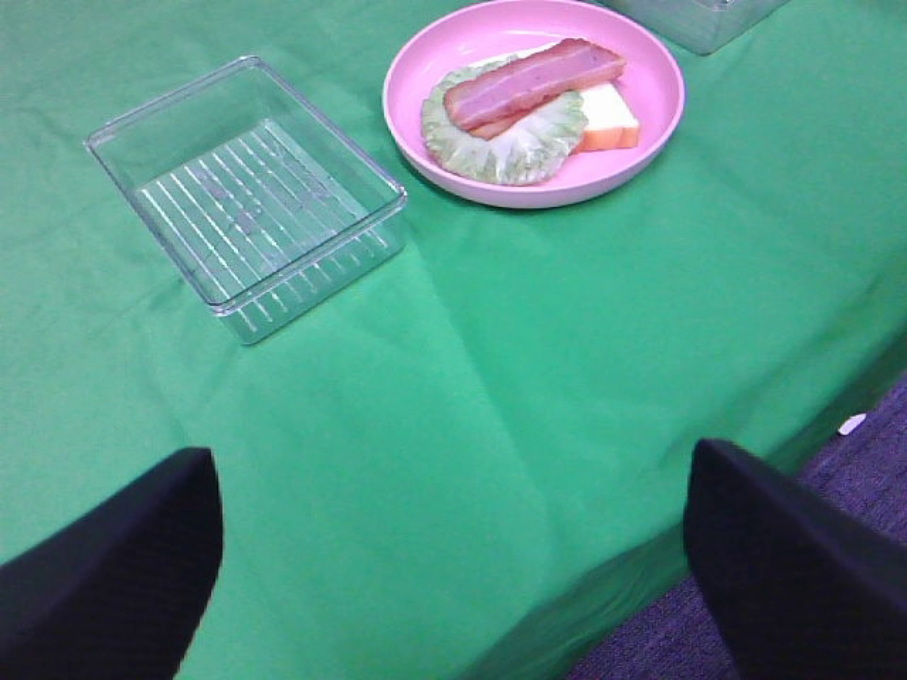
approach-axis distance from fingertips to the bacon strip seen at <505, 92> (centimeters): 40.4
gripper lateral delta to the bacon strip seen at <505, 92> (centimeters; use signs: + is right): 4.3
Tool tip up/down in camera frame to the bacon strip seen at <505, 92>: up
